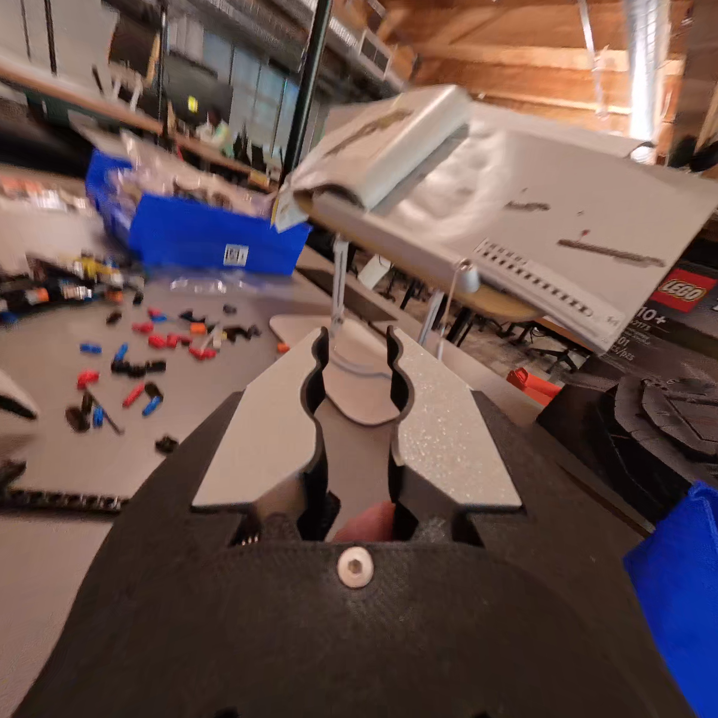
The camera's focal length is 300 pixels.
The blue bin @ (209, 237) and point (374, 61): which one is nearer to the camera?
blue bin @ (209, 237)
Which is at a greater distance from the camera, point (117, 187) or point (666, 226)?
point (117, 187)
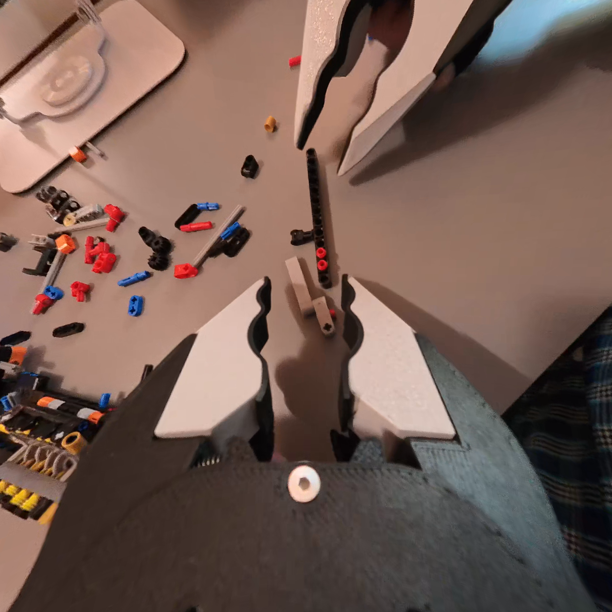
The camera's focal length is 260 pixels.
Point (200, 193) and the long black beam @ (316, 212): which one is nearer to the camera?
long black beam @ (316, 212)
Which is at a greater distance from the camera, point (247, 175) or point (499, 311)?
point (247, 175)
